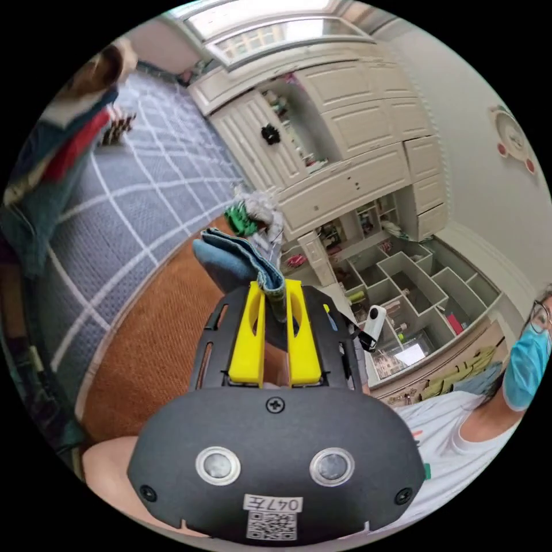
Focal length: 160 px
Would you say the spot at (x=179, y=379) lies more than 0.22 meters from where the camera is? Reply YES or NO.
YES
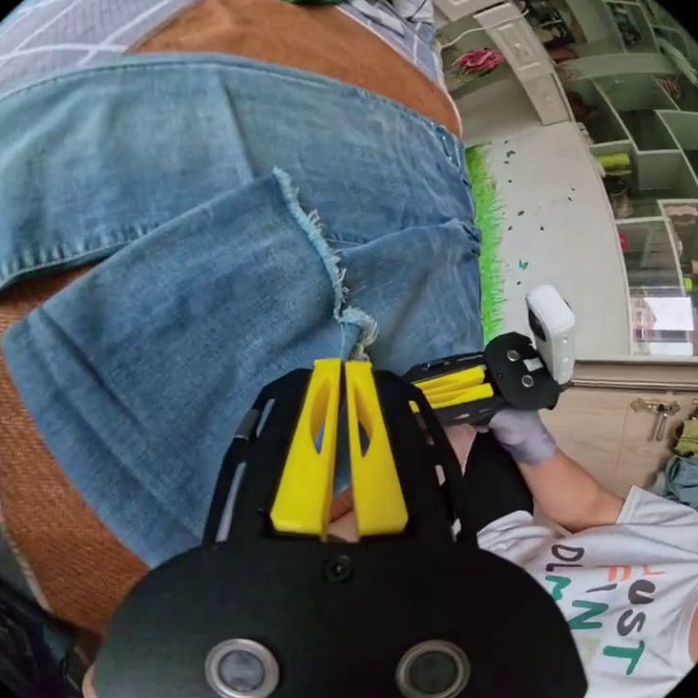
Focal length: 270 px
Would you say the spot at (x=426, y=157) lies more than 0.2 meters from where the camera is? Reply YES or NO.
YES
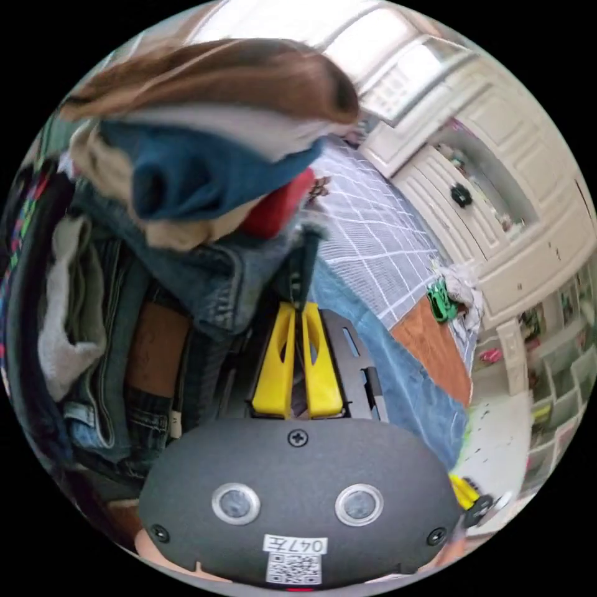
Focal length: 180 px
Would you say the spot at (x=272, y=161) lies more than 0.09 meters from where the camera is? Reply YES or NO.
YES
